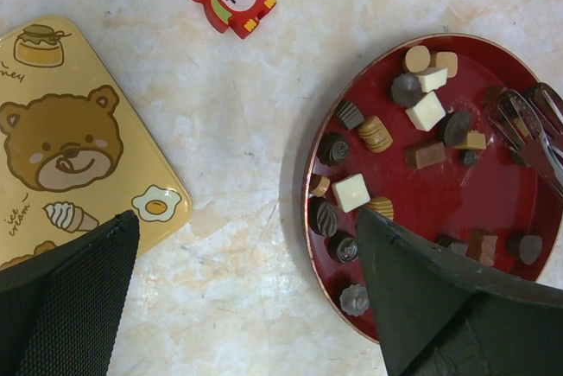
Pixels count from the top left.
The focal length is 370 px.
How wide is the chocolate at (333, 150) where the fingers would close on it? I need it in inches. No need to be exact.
1 in

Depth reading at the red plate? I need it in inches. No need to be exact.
15 in

